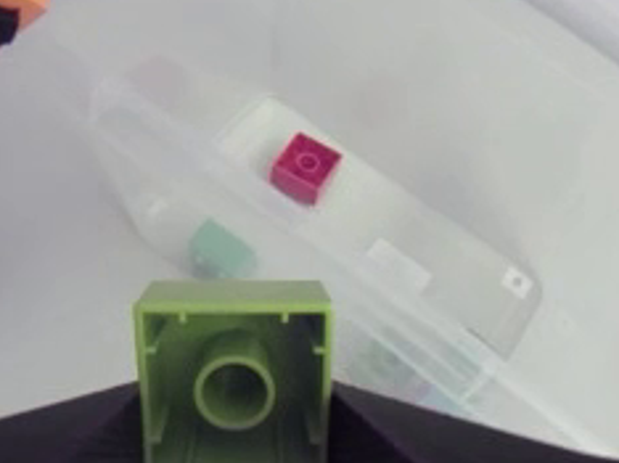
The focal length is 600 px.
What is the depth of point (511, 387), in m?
0.143
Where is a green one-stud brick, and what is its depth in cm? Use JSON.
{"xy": [234, 334], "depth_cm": 9.7}
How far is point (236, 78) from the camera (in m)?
0.364
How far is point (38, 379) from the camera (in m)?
0.317
